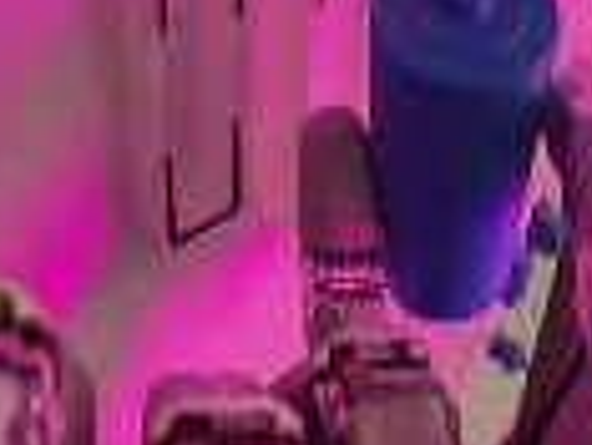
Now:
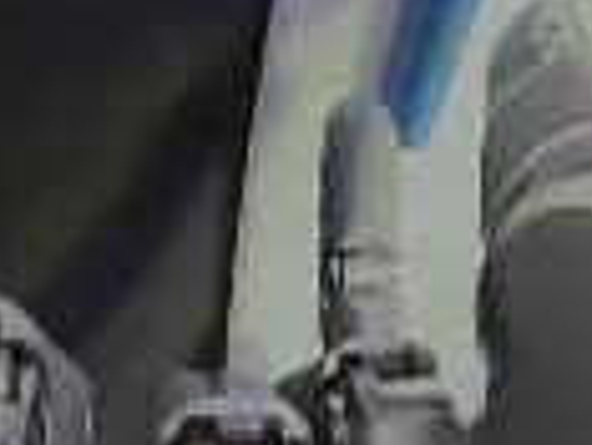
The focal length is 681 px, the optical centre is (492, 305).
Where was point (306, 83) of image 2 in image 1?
out of view
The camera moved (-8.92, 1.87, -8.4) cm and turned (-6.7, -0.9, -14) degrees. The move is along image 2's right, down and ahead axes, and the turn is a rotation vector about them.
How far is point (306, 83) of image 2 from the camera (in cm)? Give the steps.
In image 1: out of view, so can't triangulate
Depth by eye ≈ 13.7 cm
